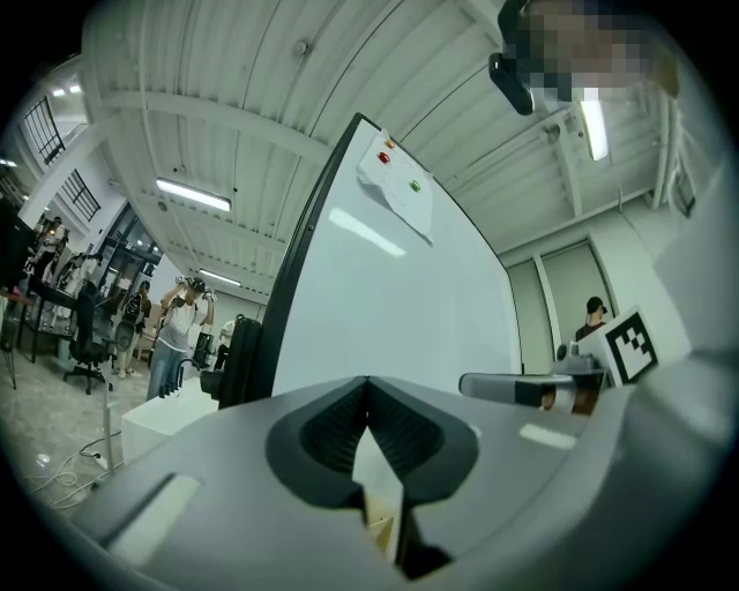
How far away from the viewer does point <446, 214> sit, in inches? 17.1 in.
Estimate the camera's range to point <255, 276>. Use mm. 3692 mm.
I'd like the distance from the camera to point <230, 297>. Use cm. 371.5 cm.
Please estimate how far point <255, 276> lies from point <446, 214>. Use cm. 435.6 cm.
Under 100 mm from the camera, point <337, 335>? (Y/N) N.
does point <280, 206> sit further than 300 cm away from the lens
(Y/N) N.
